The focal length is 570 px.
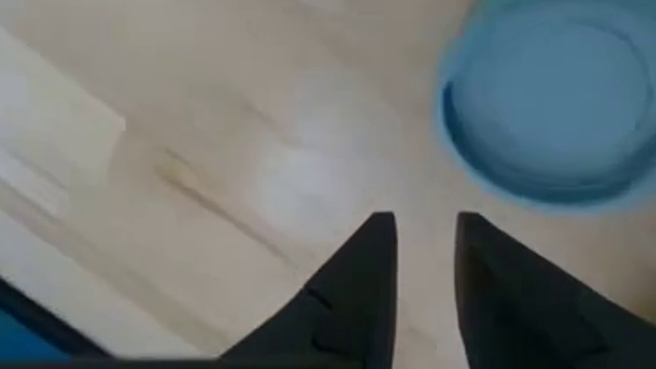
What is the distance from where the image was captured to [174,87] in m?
0.229

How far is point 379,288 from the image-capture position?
0.237ft

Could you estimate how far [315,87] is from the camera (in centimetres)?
20.2

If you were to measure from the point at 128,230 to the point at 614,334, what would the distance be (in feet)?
0.889

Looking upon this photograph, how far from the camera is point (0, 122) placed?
28.6 cm

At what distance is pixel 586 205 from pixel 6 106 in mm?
257

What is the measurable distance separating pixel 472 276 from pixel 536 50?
66 millimetres

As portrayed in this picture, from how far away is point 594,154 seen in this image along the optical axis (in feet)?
0.461

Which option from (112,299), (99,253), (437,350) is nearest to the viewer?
(437,350)

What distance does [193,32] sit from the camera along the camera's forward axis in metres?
0.209

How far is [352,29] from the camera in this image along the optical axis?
183 millimetres

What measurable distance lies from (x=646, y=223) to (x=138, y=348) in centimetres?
29.9

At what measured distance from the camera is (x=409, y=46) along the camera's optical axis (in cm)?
17.8

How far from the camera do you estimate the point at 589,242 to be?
0.194 m

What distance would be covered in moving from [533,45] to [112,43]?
16.6 centimetres

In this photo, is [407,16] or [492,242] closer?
[492,242]

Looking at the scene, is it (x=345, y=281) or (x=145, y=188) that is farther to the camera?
(x=145, y=188)

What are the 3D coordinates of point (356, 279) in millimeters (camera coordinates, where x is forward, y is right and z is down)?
(74, 4, 12)

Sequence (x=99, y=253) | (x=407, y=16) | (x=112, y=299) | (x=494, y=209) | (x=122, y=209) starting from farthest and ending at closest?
(x=112, y=299), (x=99, y=253), (x=122, y=209), (x=494, y=209), (x=407, y=16)

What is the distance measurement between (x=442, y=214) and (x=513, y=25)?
0.312 ft

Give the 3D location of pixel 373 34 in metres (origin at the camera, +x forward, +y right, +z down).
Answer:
(0.181, 0.015, -0.048)

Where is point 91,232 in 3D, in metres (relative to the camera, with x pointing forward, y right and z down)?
(0.311, -0.122, 0.024)
